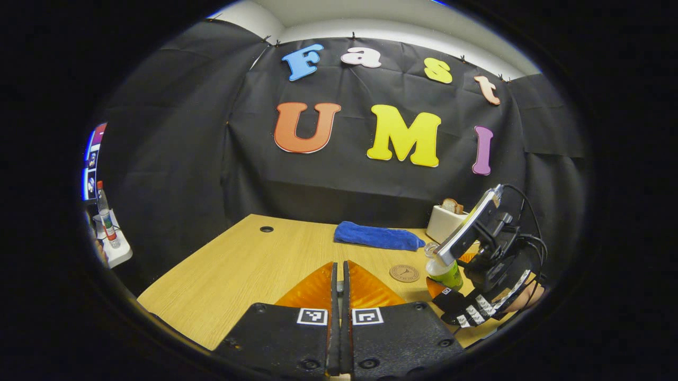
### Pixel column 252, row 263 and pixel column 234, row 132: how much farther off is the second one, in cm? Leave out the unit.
30.9

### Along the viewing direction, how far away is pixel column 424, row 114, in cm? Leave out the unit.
64.6

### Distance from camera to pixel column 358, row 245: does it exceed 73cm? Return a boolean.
False

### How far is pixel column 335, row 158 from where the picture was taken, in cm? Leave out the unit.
70.1

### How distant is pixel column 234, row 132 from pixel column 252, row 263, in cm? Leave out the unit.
69.0

